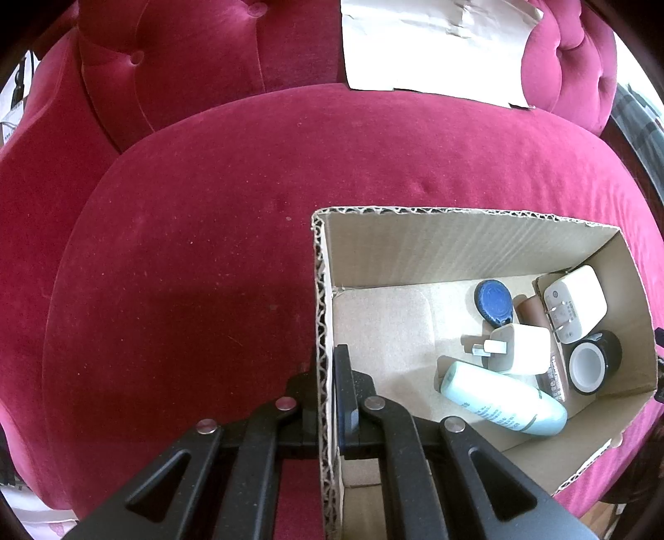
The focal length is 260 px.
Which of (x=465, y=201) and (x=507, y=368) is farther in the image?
(x=465, y=201)

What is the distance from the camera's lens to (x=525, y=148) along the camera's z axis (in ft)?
0.646

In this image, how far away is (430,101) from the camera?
0.744ft

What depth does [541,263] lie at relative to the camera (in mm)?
126

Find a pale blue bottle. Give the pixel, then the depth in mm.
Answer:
[504, 397], 95 mm

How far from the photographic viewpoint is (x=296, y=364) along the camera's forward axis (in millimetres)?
129

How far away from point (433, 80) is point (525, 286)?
0.283m

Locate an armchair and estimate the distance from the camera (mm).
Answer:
[199, 233], 167 mm

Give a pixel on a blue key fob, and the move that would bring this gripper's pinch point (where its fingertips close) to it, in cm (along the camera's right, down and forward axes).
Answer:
(493,300), offset (10.0, -2.6, 0.2)

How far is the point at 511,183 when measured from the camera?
175 mm

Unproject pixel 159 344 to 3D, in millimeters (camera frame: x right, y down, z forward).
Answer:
(-109, 38, 135)

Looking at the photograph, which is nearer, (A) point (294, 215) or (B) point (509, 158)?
(A) point (294, 215)

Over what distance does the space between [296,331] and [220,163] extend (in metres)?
0.167

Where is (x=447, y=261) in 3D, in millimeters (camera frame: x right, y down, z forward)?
(61, -12, 121)

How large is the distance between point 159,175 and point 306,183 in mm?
163

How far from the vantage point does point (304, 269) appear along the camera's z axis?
0.495ft

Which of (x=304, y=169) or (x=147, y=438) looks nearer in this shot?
(x=147, y=438)

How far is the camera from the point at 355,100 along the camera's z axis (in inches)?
8.96

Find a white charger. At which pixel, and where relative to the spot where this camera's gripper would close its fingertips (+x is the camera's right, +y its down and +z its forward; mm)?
[521,348], offset (98, -3, -30)

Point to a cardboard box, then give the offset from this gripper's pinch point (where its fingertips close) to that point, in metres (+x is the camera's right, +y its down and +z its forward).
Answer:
(468, 244), offset (0.066, -0.054, -0.023)

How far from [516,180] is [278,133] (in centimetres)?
22.9

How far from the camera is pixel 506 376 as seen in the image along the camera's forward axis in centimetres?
10.3
